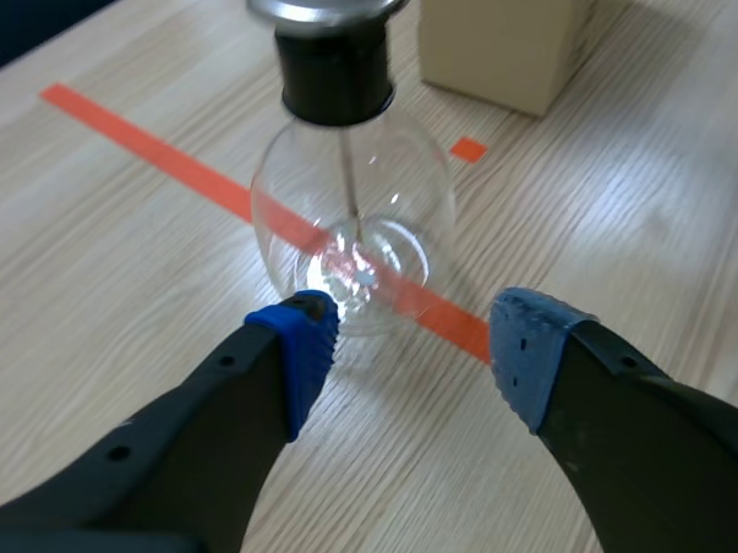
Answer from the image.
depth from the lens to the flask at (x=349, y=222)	18.5 centimeters
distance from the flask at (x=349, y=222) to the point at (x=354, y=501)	11.7 centimeters
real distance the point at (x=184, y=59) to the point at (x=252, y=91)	8.0 centimeters
